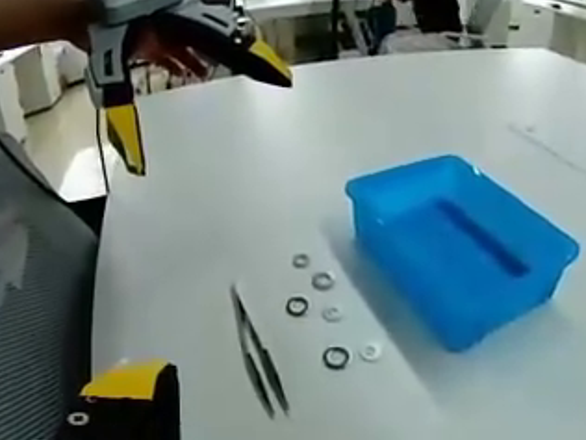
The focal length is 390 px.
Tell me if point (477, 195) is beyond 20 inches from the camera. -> no
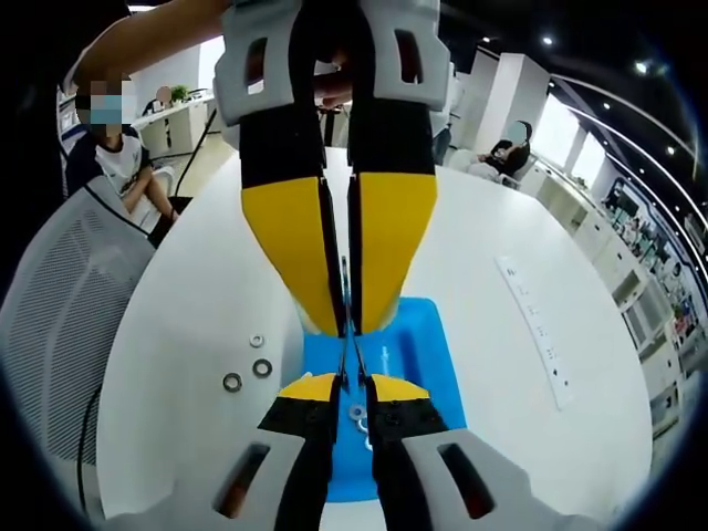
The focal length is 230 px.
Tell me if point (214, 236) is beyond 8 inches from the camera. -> yes
